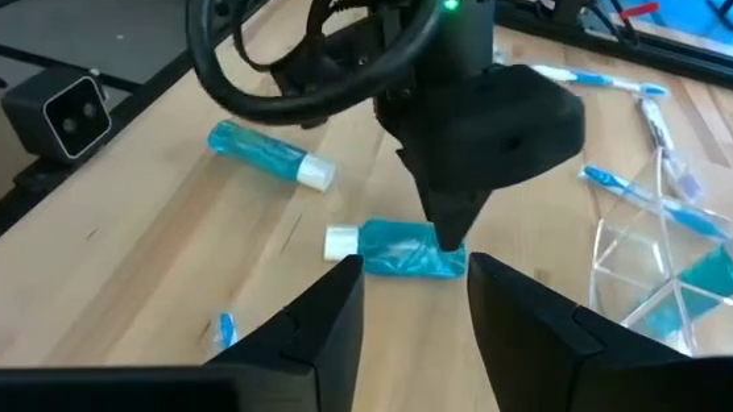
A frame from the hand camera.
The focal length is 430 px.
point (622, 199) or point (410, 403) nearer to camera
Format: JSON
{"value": "point (410, 403)"}

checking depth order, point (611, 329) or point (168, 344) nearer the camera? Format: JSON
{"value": "point (611, 329)"}

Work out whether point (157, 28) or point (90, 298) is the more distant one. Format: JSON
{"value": "point (157, 28)"}

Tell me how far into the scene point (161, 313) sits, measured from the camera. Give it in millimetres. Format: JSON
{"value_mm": 236}

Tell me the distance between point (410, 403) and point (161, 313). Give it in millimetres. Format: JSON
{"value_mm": 141}

